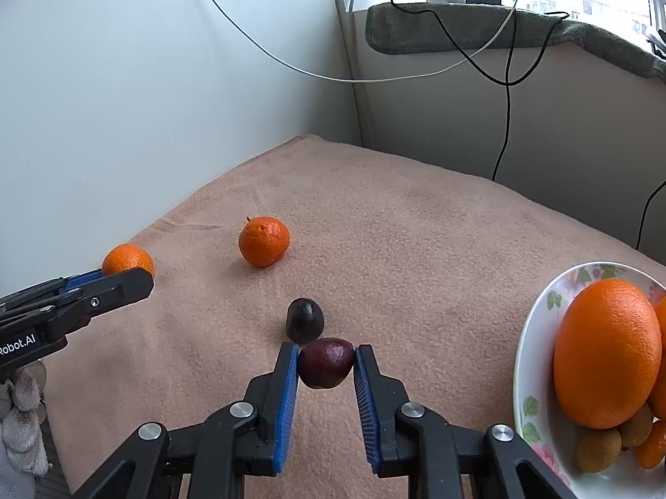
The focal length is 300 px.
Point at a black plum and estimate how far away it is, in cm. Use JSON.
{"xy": [305, 320], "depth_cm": 17.9}
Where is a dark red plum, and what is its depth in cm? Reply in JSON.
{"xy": [326, 369], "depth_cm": 11.0}
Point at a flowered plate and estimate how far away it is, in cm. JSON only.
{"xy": [553, 436], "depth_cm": 9.7}
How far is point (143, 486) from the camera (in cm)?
4.6
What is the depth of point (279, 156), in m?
0.38
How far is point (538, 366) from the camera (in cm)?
11.7
